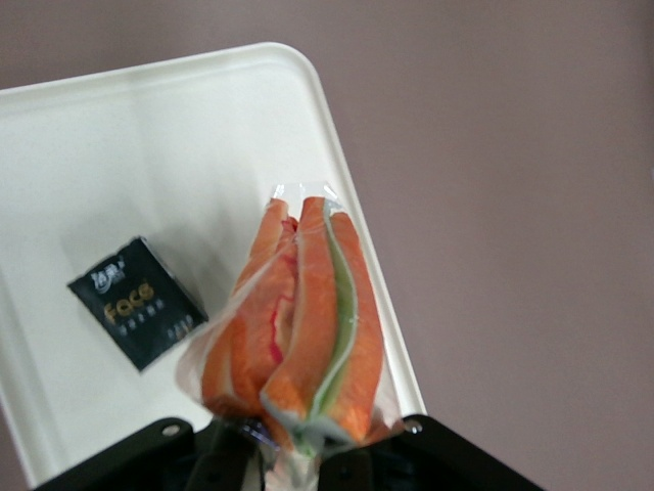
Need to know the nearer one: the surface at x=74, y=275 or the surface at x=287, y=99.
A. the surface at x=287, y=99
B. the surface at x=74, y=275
B
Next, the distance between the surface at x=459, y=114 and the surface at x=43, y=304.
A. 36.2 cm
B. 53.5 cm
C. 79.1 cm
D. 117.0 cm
A
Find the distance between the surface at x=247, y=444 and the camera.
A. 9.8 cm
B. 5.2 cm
A
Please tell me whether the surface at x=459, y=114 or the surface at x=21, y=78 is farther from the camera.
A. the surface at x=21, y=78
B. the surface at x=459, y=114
B
